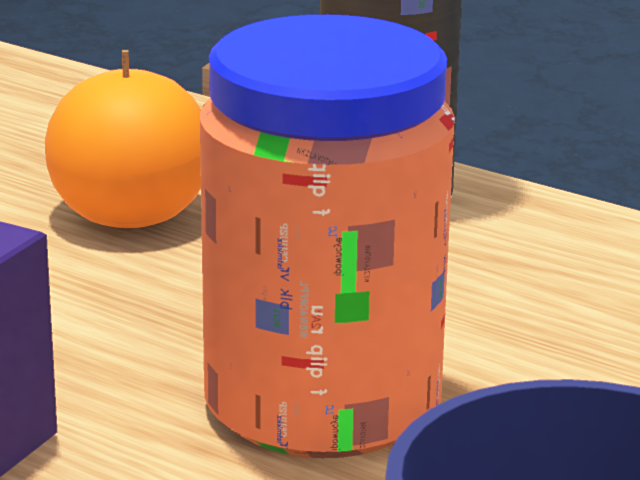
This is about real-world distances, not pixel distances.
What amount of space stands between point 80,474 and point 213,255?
0.250ft

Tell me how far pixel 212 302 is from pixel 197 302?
98 millimetres

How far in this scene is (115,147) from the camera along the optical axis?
680mm

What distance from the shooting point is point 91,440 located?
576mm

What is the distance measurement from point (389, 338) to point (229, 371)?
1.98 inches

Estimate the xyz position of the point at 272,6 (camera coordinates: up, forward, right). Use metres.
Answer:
(0.482, 3.895, -0.098)

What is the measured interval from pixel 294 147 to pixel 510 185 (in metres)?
0.247

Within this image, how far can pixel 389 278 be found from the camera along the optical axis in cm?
54.1

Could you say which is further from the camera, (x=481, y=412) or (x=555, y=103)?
(x=555, y=103)

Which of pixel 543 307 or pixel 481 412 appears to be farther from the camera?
pixel 543 307

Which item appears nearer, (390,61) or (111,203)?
(390,61)

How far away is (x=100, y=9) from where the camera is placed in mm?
3863

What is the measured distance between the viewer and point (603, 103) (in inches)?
134.53

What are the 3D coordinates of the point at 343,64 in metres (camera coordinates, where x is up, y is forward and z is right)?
(0.050, 0.536, 0.007)

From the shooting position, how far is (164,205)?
694mm

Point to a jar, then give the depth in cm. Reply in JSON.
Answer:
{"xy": [325, 232], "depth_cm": 53.0}

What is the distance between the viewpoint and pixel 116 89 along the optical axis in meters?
0.690

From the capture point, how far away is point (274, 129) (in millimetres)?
524
